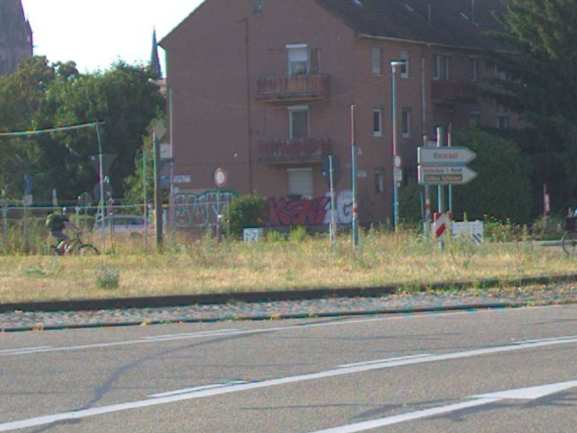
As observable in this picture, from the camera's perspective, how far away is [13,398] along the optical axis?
20917mm

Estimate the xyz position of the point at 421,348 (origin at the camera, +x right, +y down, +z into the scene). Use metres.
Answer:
(1.12, 1.11, 25.59)

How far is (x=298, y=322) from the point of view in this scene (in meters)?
29.9

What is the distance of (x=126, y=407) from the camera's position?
797 inches

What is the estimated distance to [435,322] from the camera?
97.4ft

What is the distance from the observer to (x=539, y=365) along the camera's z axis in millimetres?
23650

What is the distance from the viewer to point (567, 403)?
65.1 ft

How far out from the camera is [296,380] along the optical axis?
2234 cm

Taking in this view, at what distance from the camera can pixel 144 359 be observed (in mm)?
24638

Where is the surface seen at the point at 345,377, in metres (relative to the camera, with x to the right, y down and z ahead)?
(0.43, 1.18, 22.50)

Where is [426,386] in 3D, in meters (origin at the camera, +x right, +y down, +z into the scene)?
(0.98, 1.19, 21.51)

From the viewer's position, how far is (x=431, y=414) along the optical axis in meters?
19.2
